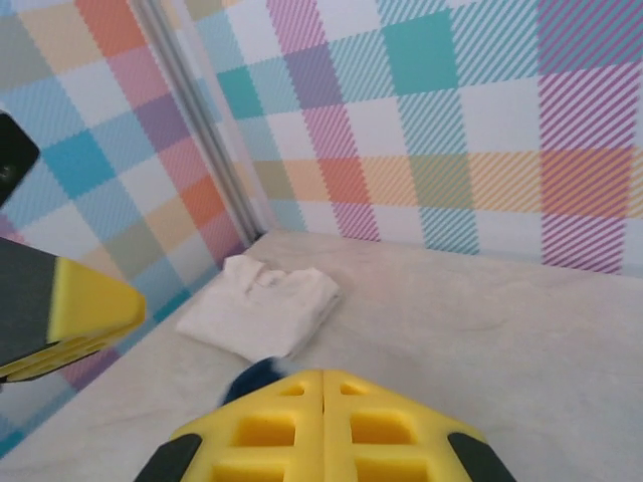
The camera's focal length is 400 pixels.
[INFO] d(the surface at column 626, row 31, the surface at column 326, row 401): 46.6 centimetres
[INFO] the surface at column 239, row 331 camera distance: 56.9 centimetres
[INFO] closest to lens, the surface at column 186, row 126 or the surface at column 412, row 103: The surface at column 412, row 103
[INFO] the surface at column 219, row 154 camera depth: 82.4 centimetres
[INFO] sensor-to-surface at column 337, row 211 distance: 73.7 centimetres
[INFO] the surface at column 326, row 401 distance to camera: 7.4 centimetres
